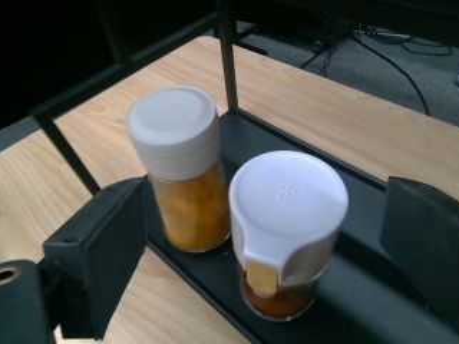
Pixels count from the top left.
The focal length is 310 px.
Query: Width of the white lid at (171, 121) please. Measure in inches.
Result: about 2.0 inches
